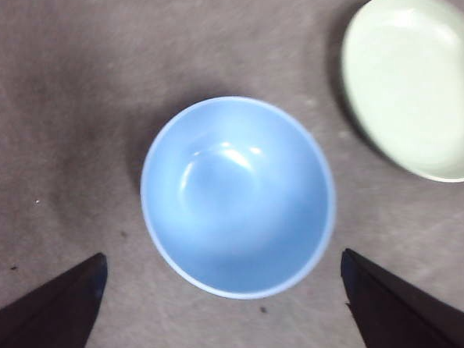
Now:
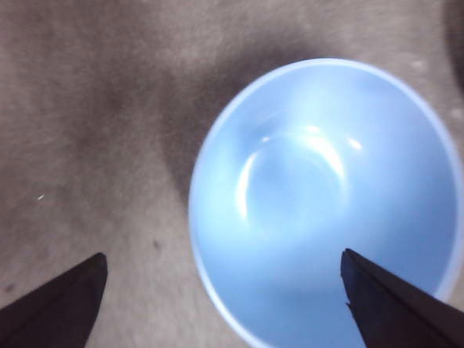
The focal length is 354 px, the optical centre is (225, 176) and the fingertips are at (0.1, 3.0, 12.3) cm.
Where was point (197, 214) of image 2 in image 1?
[150, 208]
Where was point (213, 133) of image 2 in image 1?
[153, 149]
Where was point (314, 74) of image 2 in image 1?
[223, 107]
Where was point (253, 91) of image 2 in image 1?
[180, 119]
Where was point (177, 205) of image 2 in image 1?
[138, 205]
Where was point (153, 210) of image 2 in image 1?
[120, 209]
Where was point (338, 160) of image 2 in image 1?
[251, 167]
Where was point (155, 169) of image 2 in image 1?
[120, 180]
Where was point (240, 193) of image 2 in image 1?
[182, 191]
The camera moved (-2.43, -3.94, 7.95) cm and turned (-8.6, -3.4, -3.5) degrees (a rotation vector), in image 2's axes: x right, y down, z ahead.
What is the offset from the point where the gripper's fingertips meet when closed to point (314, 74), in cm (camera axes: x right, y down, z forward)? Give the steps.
Match in image 1: (223, 107)
Lens distortion: small
Corrected for the turn = (223, 107) rotated by (8.6, 3.4, 3.5) degrees = (250, 50)
Disparity in x = 250 − 314 = -64 px
Pixels from centre = 250 − 225 = 25 px
Depth = (focal length × move right − pixels from centre × move ahead) ÷ disparity = (354 × (-2.43) − 25 × 7.95) ÷ (-64) = (-860.22 − 198.75) ÷ (-64) = -1058.97 ÷ (-64) = 16.5 cm
Right of the camera = (x − centre x) × depth ÷ focal length = (314 − 225) × 16.5 ÷ 354 = 4.1 cm
Down from the camera = (y − centre y) × depth ÷ focal length = (74 − 176) × 16.5 ÷ 354 = -4.8 cm
Offset = (right, down, depth) − fingertips = (4.1, -4.8, 16.5) − (0.1, 3.0, 12.3) = (4.0, -7.8, 4.2) cm
Is that point where the fingertips would close? no
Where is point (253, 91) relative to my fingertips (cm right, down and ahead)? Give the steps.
Match in image 1: (180, 119)
Lens distortion: small
Corrected for the turn = (180, 119) rotated by (8.6, 3.4, 3.5) degrees = (205, 61)
Disparity in x = 205 − 253 = -48 px
Pixels from centre = 205 − 225 = -20 px
Depth = (focal length × move right − pixels from centre × move ahead) ÷ disparity = (354 × (-2.43) − (-20) × 7.95) ÷ (-48) = (-860.22 − (-159)) ÷ (-48) = -701.22 ÷ (-48) = 14.6 cm
Right of the camera = (x − centre x) × depth ÷ focal length = (253 − 225) × 14.6 ÷ 354 = 1.2 cm
Down from the camera = (y − centre y) × depth ÷ focal length = (91 − 176) × 14.6 ÷ 354 = -3.5 cm
Offset = (right, down, depth) − fingertips = (1.2, -3.5, 14.6) − (0.1, 3.0, 12.3) = (1.1, -6.5, 2.3) cm
Is that point where the fingertips would close? no
